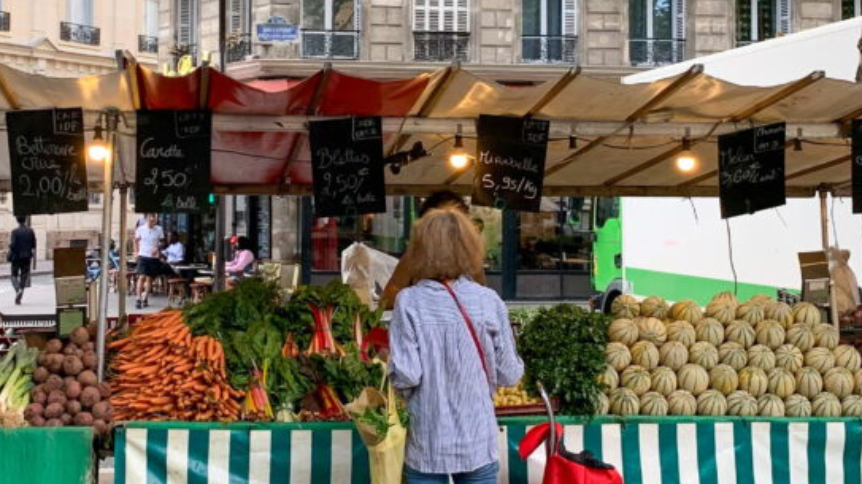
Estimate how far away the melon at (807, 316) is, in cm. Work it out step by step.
Endpoints: (791, 314), (821, 314)
Actual span ≈ 18.3 cm
Apparent span = 821 - 791 = 30 px
Focal length ≈ 980 px
Depth = focal length * actual span / apparent span = 980 * 18.3 / 30 = 597.8 cm
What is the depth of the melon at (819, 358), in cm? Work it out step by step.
Endpoints: (804, 361), (835, 361)
Actual span ≈ 17.7 cm
Apparent span = 835 - 804 = 31 px
Depth = focal length * actual span / apparent span = 980 * 17.7 / 31 = 559.5 cm
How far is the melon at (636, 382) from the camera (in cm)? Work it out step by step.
Endpoints: (636, 365), (636, 395)
Actual span ≈ 16.2 cm
Apparent span = 395 - 365 = 30 px
Depth = focal length * actual span / apparent span = 980 * 16.2 / 30 = 529.2 cm
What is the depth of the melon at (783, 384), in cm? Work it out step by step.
Endpoints: (780, 367), (780, 398)
Actual span ≈ 17.3 cm
Apparent span = 398 - 367 = 31 px
Depth = focal length * actual span / apparent span = 980 * 17.3 / 31 = 546.9 cm
